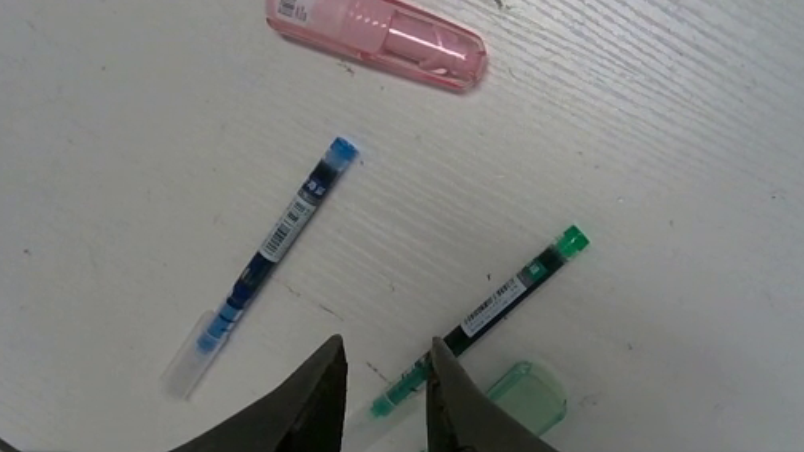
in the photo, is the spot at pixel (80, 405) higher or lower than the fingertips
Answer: Lower.
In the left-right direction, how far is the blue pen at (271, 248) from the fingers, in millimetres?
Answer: Left 52 mm.
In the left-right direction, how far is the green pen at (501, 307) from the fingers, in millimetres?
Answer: Right 41 mm.
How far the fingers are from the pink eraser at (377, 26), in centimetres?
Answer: About 13.5 cm.
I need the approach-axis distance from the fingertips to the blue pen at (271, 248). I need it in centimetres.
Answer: About 9.1 cm.
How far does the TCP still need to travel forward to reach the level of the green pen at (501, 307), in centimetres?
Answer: About 6.4 cm.
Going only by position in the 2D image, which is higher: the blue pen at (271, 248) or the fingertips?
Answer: The blue pen at (271, 248).
